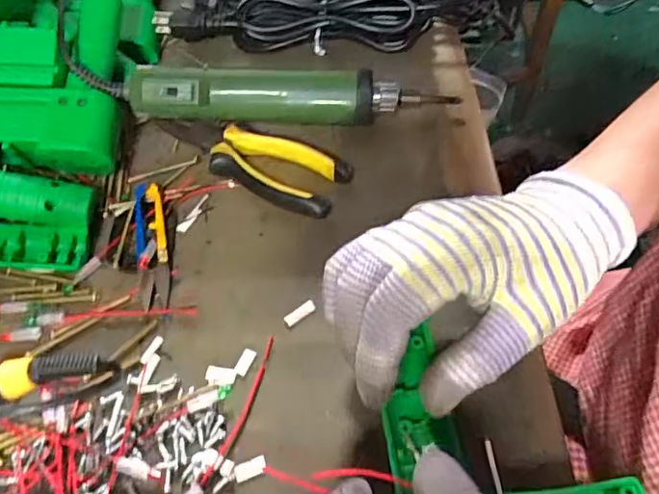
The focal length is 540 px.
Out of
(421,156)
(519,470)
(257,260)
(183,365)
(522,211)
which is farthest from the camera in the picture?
(421,156)

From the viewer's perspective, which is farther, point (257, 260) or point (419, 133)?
point (419, 133)

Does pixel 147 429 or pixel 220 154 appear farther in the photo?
pixel 220 154

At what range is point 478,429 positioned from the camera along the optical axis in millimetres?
300

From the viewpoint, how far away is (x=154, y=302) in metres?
0.357

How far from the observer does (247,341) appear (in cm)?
34.0

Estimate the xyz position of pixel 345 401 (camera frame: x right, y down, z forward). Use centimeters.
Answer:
(0.7, 8.7, 31.7)

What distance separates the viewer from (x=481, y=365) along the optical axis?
250mm

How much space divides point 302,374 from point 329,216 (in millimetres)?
116

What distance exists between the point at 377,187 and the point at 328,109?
71 mm

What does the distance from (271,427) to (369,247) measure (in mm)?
124

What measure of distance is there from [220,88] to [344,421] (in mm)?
250

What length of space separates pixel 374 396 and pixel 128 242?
222 millimetres

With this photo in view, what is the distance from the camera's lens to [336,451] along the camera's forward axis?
30.6 centimetres

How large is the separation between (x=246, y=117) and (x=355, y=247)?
0.186 m

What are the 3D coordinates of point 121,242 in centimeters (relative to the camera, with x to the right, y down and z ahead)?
(-15.3, -0.4, 38.1)

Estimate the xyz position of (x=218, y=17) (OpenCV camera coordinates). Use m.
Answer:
(-0.102, -0.208, 0.473)

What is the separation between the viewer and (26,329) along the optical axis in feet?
1.147

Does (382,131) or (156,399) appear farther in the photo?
(382,131)

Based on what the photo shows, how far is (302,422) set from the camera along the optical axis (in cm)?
31.4

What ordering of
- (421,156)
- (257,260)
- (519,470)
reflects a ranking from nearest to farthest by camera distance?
(519,470) → (257,260) → (421,156)

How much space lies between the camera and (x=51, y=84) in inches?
15.18

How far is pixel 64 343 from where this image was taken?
345mm
